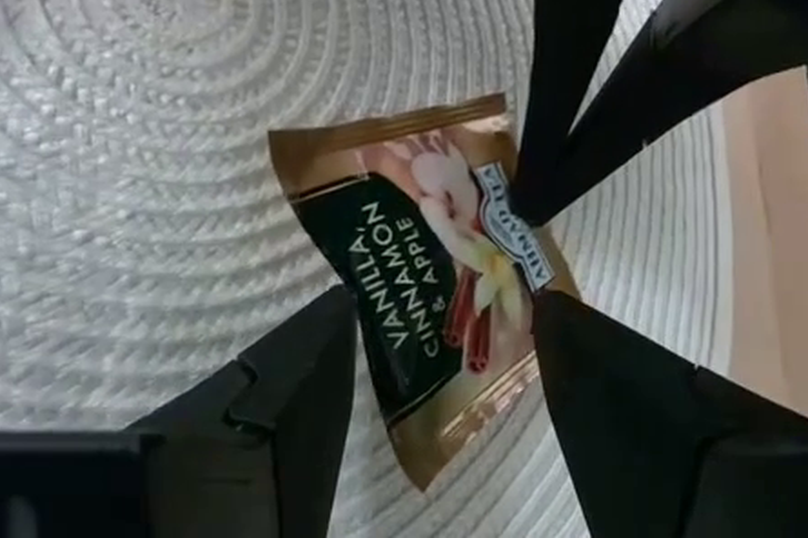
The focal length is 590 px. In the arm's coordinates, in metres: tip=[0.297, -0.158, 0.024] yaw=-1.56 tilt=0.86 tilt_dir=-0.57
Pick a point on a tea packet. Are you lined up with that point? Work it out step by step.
Tea packet: at (420, 300)
Where the gripper would land if lowered vertically: (407, 330)
Offset right in the image ~ 0.003 m
Offset up in the image ~ 0.006 m
Image right, in the arm's axes = (cos(yaw), sin(yaw)) = (cos(-1.56), sin(-1.56)) = (0.011, -1.000)
Image up, in the arm's axes = (-sin(yaw), cos(yaw)) = (1.000, 0.011)
Move = offset right * image right + offset up * image up = 0.003 * (0.011, -1.000) + 0.006 * (1.000, 0.011) = (0.006, -0.003) m
New position = tip + move = (0.297, -0.158) + (0.006, -0.003) = (0.303, -0.161) m
Length of the move = sqrt(0.006**2 + (-0.003)**2) = 0.007 m
Lined up (within 0.02 m)? 0.007 < 0.02, so yes
